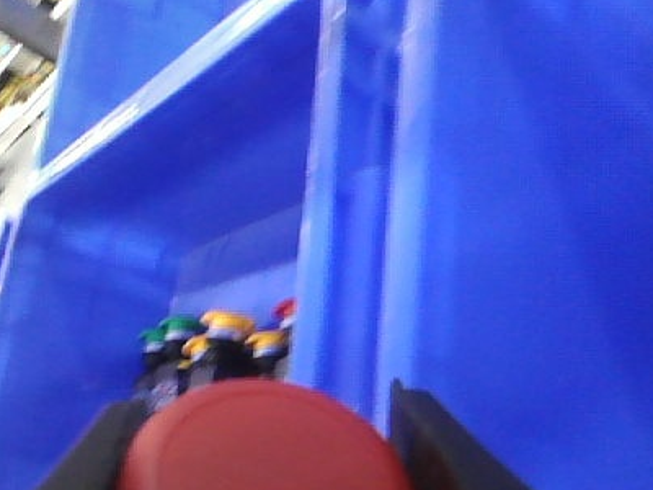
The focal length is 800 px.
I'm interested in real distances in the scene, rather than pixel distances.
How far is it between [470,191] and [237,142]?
0.910 feet

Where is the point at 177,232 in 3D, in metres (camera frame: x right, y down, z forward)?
(-0.133, -0.011, 0.703)

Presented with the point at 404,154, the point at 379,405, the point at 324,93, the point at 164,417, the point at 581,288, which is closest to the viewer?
the point at 164,417

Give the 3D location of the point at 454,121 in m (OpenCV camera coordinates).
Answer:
(0.046, -0.045, 0.296)

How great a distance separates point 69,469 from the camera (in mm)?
91

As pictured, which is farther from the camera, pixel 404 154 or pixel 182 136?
pixel 182 136

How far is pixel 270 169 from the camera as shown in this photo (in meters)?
0.57

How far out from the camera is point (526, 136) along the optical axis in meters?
0.32

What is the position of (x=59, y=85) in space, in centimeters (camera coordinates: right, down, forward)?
(-23.9, -14.3, 70.1)

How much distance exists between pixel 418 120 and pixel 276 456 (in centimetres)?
21.0

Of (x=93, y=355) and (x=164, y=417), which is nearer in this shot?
(x=164, y=417)

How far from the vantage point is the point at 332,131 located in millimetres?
333

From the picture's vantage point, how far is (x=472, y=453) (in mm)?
96

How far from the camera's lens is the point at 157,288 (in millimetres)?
722

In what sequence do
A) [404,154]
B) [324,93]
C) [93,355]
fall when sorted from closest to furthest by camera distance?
1. [404,154]
2. [324,93]
3. [93,355]

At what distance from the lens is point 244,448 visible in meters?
0.10

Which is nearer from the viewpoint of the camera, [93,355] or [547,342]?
[547,342]

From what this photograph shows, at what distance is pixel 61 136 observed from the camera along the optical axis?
68.7cm

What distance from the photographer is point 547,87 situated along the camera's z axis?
33.8cm

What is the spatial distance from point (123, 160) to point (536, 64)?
1.139 ft

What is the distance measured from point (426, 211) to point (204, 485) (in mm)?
193

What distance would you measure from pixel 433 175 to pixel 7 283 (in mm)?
470
